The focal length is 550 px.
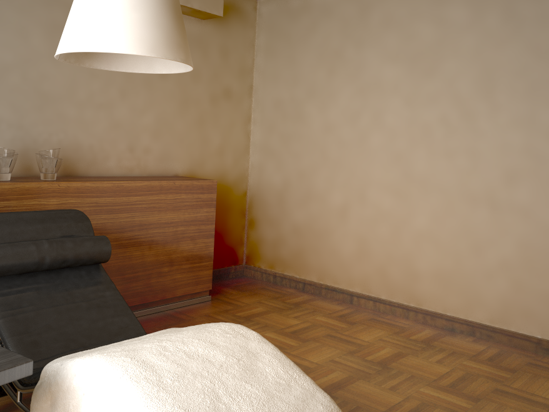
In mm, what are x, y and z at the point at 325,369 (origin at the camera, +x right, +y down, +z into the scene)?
(269, 859, 3019)

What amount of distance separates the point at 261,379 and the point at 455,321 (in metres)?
2.37

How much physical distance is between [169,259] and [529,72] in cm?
262

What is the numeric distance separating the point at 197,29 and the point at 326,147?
1409mm

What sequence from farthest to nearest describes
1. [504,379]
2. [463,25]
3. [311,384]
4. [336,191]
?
1. [336,191]
2. [463,25]
3. [504,379]
4. [311,384]

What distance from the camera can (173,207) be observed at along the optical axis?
12.5 feet

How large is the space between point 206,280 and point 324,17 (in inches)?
88.9

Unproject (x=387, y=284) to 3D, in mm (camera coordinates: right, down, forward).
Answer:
(824, 563, 4087)

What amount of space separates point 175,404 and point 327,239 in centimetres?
298

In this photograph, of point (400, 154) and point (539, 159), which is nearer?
point (539, 159)

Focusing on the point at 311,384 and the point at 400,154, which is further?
the point at 400,154

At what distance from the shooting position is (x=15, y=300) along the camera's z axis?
2250mm

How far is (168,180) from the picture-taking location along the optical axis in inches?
149

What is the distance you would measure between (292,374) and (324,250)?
8.71 ft

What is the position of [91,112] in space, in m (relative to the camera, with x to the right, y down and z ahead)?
(-1.25, -0.64, 3.73)

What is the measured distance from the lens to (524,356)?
3.37 metres

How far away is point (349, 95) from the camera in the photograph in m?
4.22

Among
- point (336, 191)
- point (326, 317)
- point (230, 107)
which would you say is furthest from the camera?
point (230, 107)

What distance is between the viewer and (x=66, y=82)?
3573 mm

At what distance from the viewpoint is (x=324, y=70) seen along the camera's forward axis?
14.3 feet

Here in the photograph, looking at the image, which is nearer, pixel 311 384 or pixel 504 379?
pixel 311 384

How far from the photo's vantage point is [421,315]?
12.9 feet

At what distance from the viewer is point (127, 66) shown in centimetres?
202
